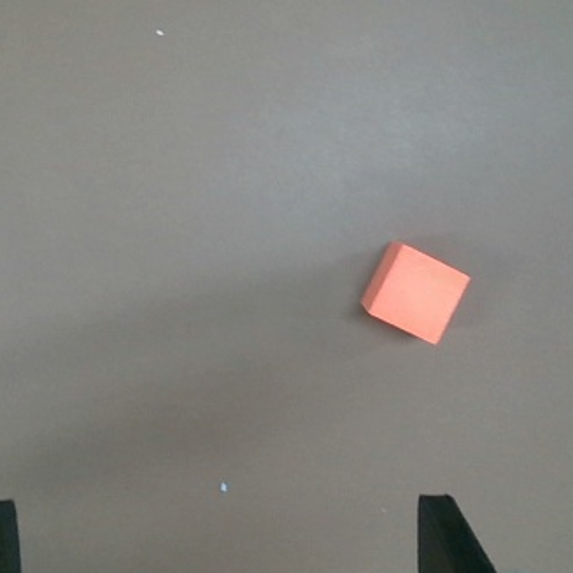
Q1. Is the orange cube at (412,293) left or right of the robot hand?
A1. Confirmed: right.

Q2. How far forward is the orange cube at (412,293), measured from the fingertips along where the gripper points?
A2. 374 millimetres or so.

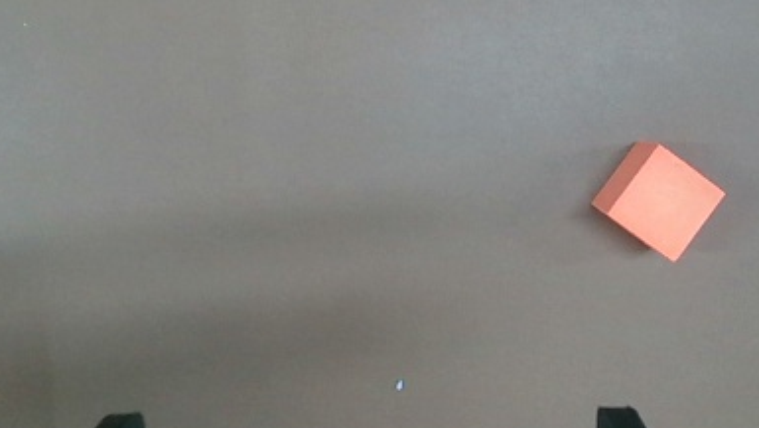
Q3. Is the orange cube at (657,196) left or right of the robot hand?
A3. Confirmed: right.

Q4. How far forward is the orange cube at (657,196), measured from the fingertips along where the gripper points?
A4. 370 millimetres or so.

